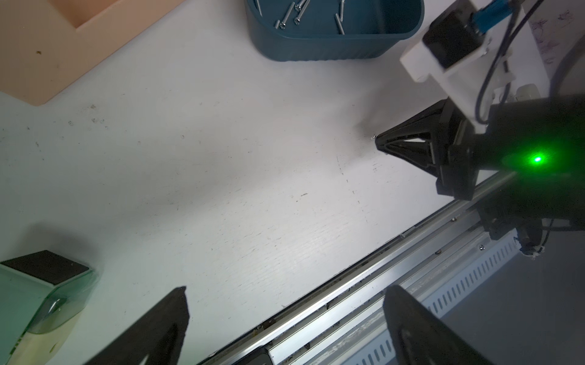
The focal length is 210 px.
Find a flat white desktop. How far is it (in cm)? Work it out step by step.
Location: (221, 157)
Endpoints: (148, 29), (284, 306)
Size in the image = sqrt((284 - 148)^2 + (306 - 29)^2) = 309 px
Physical size ≈ 36.9 cm
Distance from the camera = focal length * physical size / size in the image = 210 * 36.9 / 309 = 25.1 cm
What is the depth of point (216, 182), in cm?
25.9
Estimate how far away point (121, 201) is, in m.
0.232
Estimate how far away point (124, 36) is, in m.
0.232
